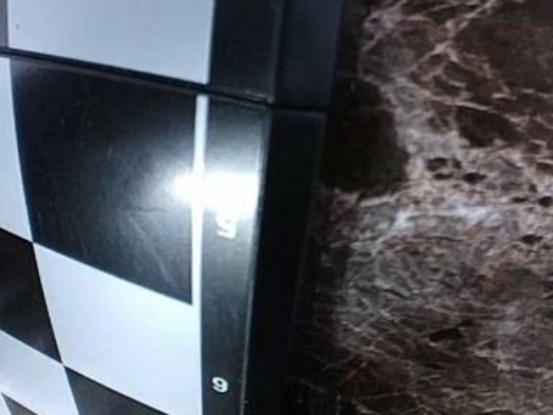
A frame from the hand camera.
Give the depth of the spot at (x=58, y=58) relative to the camera. (in inches) Answer: 2.3 in
Give the depth of the spot at (x=108, y=397) relative to the camera. (in inches) Answer: 3.7 in
Give the depth of the spot at (x=187, y=253) relative to the camera. (in inches) Answer: 2.6 in
Give the depth of the spot at (x=266, y=366) relative to the camera. (in inches) Answer: 2.9 in
Give the depth of the spot at (x=374, y=220) relative to the camera. (in inches) Answer: 2.9 in
